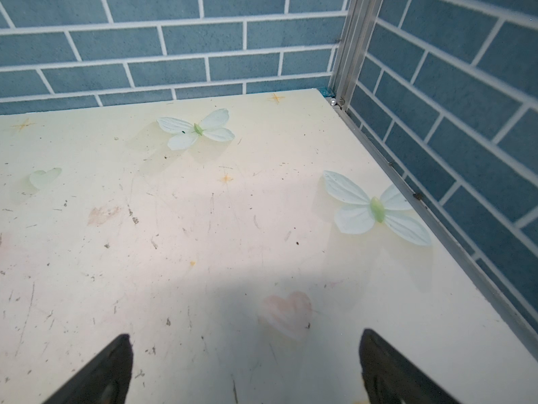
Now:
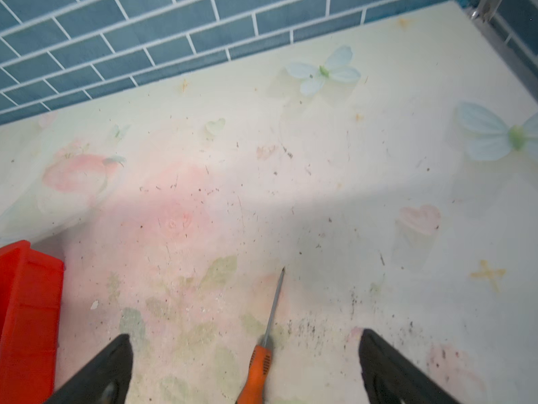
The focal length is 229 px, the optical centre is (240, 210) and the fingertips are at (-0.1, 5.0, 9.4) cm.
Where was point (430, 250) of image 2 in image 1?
[300, 366]
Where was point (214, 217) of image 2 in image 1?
out of view
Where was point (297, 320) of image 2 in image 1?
out of view
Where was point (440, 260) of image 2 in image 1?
[313, 382]
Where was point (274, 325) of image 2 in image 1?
out of view
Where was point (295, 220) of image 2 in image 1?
[115, 326]
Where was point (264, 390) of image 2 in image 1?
out of view
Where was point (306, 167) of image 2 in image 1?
[153, 237]
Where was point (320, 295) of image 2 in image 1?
out of view
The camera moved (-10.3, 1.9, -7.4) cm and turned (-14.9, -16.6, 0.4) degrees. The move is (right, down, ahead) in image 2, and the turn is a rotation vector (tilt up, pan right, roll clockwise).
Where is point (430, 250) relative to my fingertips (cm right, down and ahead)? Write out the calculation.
Same point in image 1: (300, 366)
Lens distortion: small
Without the rotation = (300, 366) rotated by (14.9, 16.6, -0.4) degrees = (366, 302)
Disparity in x = 366 − 430 = -64 px
Pixels from centre = 366 − 240 = 126 px
Depth = (focal length × move right − pixels from centre × move ahead) / disparity = (229 × (-10.3) − 126 × (-7.4)) / (-64) = (-2358.7 − (-932.4)) / (-64) = -1426.3 / (-64) = 22.3 cm
Right of the camera ≈ 18.5 cm
Down from the camera ≈ 3.6 cm
Offset = (right, down, depth) − fingertips = (18.5, 3.6, 22.3) − (-0.1, 5.0, 9.4) = (18.6, -1.4, 12.9) cm
Between the fingers? no
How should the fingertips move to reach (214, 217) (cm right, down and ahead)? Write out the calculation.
Same point in image 1: out of view, so can't triangulate
Estimated depth ≈ 30.2 cm
Right of the camera = (x − centre x) × depth / focal length = (214 − 240) × 30.2 / 229 = -3.4 cm
Down from the camera = (y − centre y) × depth / focal length = (217 − 210) × 30.2 / 229 = 0.9 cm
Offset = (right, down, depth) − fingertips = (-3.4, 0.9, 30.2) − (-0.1, 5.0, 9.4) = (-3.3, -4.1, 20.8) cm
Between the fingers? no
